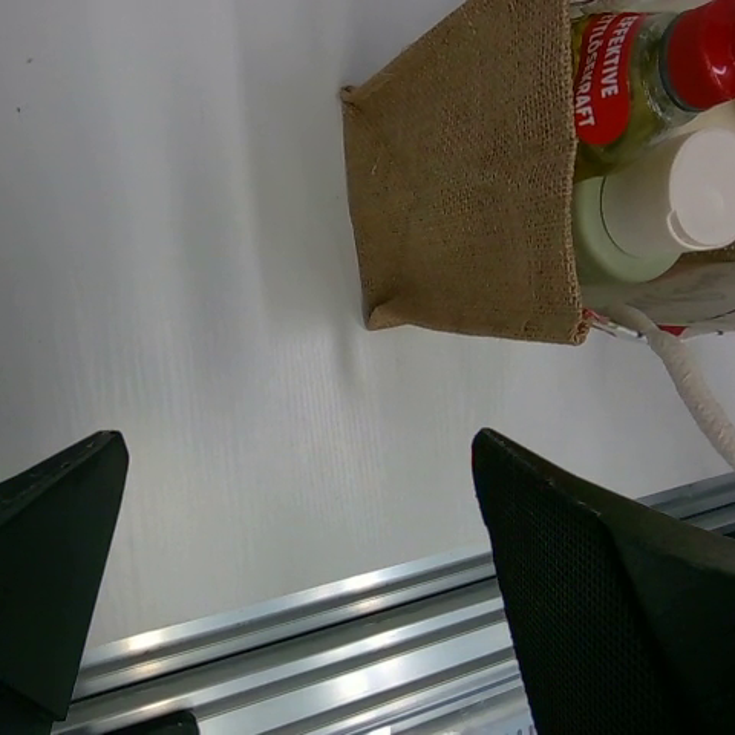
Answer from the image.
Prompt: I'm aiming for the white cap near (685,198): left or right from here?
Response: right

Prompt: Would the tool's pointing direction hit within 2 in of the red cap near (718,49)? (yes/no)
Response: no

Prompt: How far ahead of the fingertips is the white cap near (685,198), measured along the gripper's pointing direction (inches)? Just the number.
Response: 4.6

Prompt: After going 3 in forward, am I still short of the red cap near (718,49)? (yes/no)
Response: yes

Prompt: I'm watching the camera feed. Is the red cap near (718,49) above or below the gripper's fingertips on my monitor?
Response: above

